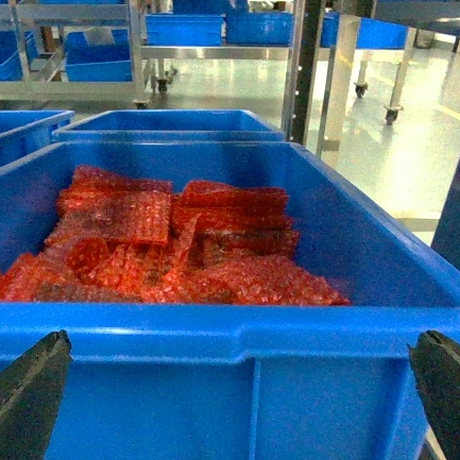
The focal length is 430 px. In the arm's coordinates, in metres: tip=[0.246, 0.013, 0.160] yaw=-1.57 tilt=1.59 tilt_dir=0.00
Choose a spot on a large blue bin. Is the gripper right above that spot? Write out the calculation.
Large blue bin: at (188, 397)
Spot straight below the gripper: below the picture
Gap right in the picture ≈ -0.015 m
Gap up in the picture ≈ 0.060 m
Picture right, in the arm's axes = (cos(yaw), sin(yaw)) = (cos(-1.57), sin(-1.57)) = (0.001, -1.000)
Picture up, in the arm's axes = (-sin(yaw), cos(yaw)) = (1.000, 0.001)
Move = gap right × picture right + gap up × picture up = -0.015 × (0.001, -1.000) + 0.060 × (1.000, 0.001) = (0.060, 0.015) m
Target = tip + move = (0.246, 0.013) + (0.060, 0.015) = (0.306, 0.028) m
Distance to move = √(0.060² + 0.015²) = 0.062 m
Lined up (within 0.02 m)? 0.062 ≥ 0.02, so no
